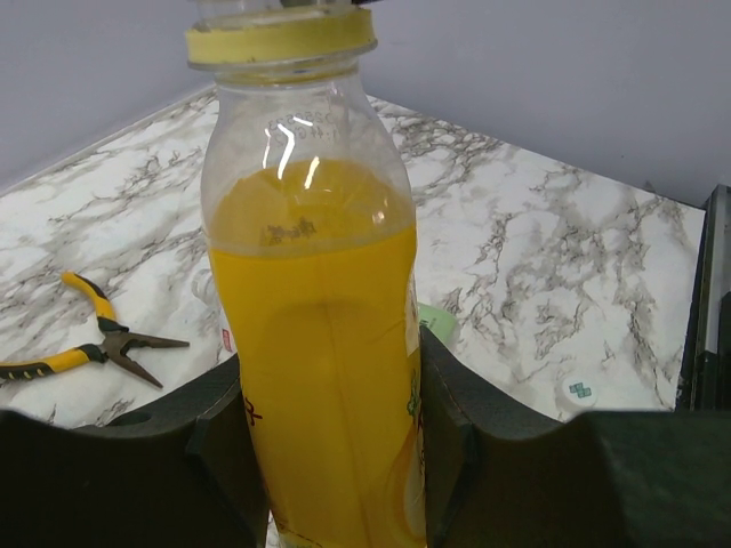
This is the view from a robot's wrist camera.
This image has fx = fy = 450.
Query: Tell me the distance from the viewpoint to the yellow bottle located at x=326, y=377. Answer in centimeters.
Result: Estimated at 7.9cm.
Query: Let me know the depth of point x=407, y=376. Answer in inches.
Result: Around 3.5in.
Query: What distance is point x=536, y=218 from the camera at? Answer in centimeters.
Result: Depth: 53.4cm.
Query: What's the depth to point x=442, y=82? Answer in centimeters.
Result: 68.4cm, roughly.
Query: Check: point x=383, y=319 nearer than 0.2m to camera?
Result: Yes.
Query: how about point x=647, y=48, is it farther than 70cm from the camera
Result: No.
